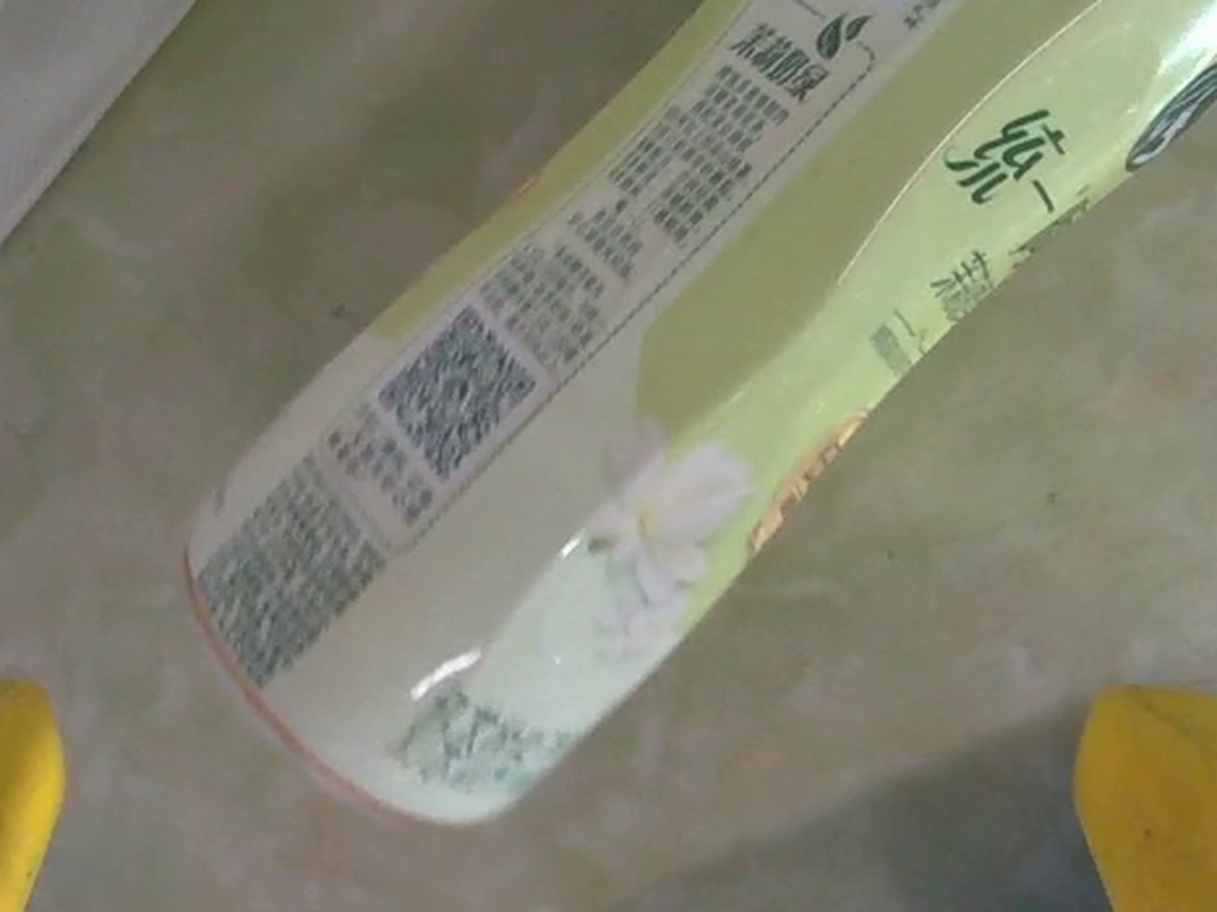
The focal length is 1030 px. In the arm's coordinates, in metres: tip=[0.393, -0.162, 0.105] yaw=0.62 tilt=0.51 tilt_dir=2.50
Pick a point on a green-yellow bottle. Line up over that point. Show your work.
Green-yellow bottle: at (763, 301)
Spot straight below the gripper: (607, 591)
Offset right in the image ≈ 0.019 m
Offset up in the image ≈ 0.035 m
Image right, in the arm's axes = (cos(yaw), sin(yaw)) = (cos(0.62), sin(0.62)) = (0.814, 0.581)
Image up, in the arm's axes = (-sin(yaw), cos(yaw)) = (-0.581, 0.814)
Move = offset right · image right + offset up · image up = 0.019 · (0.814, 0.581) + 0.035 · (-0.581, 0.814) = (-0.005, 0.040) m
Target = tip + move = (0.393, -0.162) + (-0.005, 0.040) = (0.388, -0.122) m
Length of the move = √((-0.005)² + 0.040²) = 0.040 m
Already lined up (within 0.02 m)? 0.040 ≥ 0.02, so no
